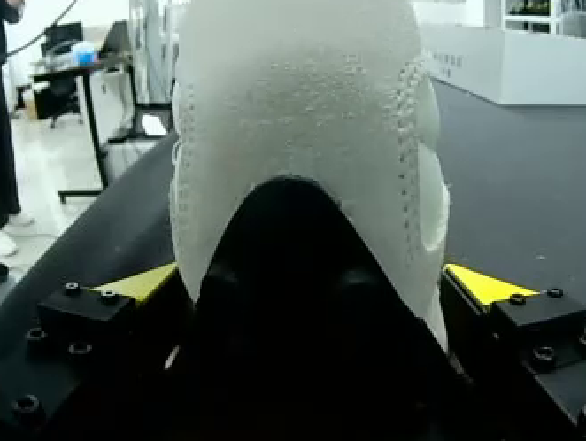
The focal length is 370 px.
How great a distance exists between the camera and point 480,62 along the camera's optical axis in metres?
0.443

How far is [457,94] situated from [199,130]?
19.77 inches

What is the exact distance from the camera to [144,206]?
0.723 feet

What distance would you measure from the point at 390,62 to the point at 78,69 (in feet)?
6.203

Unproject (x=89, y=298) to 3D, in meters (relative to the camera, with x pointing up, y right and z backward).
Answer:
(-0.020, -0.047, -0.078)

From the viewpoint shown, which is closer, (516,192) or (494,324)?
(494,324)

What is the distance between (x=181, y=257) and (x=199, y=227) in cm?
1.2

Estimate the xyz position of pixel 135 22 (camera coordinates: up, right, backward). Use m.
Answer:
(1.095, -0.943, -1.812)

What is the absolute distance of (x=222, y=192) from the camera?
3.11 inches

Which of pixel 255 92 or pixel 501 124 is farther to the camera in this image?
pixel 501 124

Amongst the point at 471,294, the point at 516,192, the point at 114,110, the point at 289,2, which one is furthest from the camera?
the point at 114,110

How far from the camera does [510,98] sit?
41.0 cm

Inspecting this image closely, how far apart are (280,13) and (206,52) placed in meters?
0.018

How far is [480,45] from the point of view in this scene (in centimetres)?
43.7

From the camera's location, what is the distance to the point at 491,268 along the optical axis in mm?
149

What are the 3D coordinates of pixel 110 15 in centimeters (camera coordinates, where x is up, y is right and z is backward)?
(247.6, -241.1, -385.7)

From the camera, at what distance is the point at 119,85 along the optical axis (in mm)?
2170

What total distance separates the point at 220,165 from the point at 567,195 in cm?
22.3

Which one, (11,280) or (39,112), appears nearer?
(11,280)

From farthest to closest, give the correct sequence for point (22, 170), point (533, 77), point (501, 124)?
point (22, 170)
point (533, 77)
point (501, 124)

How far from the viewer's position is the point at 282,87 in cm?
7.0

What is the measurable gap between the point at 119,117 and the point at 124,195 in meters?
2.303

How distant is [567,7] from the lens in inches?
101.22
